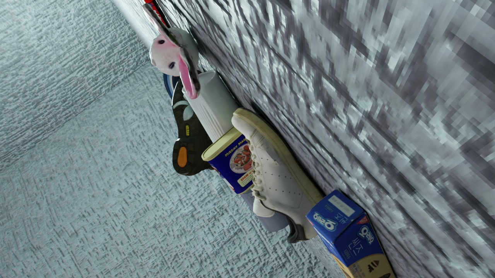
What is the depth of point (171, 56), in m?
0.573
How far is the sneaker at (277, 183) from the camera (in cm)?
56.4
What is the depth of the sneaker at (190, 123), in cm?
81.5
